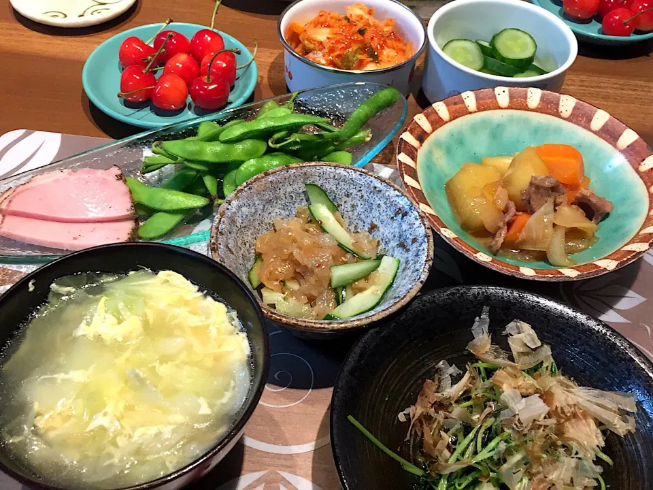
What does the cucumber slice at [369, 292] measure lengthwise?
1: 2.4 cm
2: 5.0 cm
2
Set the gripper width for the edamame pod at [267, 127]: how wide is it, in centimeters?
1.2 cm.
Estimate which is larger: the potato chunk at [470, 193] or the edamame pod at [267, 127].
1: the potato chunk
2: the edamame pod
2
